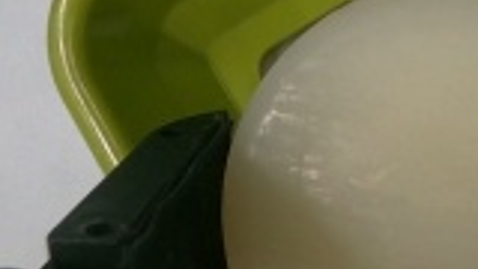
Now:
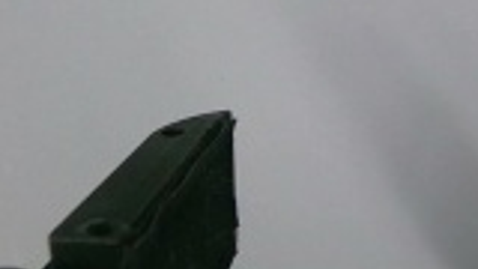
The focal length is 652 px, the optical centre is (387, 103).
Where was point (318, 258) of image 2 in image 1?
out of view
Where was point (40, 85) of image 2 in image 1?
out of view
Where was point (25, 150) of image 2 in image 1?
out of view
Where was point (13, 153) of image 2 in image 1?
out of view
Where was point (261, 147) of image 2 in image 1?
out of view
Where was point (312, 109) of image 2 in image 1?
out of view
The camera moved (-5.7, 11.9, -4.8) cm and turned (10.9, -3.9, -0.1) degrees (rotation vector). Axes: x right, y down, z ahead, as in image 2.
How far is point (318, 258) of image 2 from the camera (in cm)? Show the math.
Same point in image 1: out of view, so can't triangulate
Depth by eye ≈ 16.3 cm
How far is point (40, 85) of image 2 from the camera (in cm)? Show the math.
Same point in image 1: out of view, so can't triangulate
Depth by eye ≈ 18.9 cm
